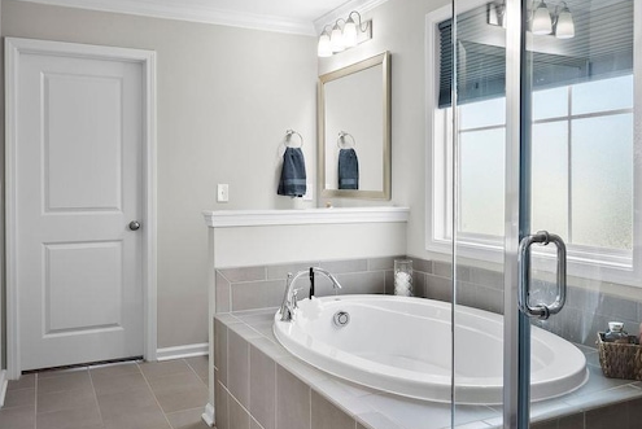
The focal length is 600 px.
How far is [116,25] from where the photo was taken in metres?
3.82

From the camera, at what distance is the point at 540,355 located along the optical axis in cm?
128

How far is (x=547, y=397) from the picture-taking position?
1267mm

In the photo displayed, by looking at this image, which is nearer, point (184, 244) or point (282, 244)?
point (282, 244)

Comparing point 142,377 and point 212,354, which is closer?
point 212,354

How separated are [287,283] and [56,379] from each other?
5.83 feet

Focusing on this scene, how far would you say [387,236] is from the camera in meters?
3.36

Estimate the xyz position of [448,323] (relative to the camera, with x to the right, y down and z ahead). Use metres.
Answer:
(0.59, 0.50, 2.75)

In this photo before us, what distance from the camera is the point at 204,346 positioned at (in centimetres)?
410

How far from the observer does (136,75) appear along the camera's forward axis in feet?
12.9

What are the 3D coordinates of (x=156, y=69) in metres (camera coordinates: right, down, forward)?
(-1.07, -0.95, 3.91)

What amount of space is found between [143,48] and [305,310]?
2147mm

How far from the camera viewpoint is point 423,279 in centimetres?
327

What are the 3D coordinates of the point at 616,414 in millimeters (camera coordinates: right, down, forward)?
(617, 416, 1229)

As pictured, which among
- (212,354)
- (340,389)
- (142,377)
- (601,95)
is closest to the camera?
(601,95)

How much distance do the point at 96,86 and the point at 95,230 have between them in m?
0.91

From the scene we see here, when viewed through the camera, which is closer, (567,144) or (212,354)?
(567,144)

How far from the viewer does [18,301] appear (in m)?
3.63

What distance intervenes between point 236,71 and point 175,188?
91 cm

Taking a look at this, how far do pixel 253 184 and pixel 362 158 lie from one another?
87 centimetres

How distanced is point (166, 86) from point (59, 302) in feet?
5.02

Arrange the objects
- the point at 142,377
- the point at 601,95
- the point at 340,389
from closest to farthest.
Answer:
1. the point at 601,95
2. the point at 340,389
3. the point at 142,377

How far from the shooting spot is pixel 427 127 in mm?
3171
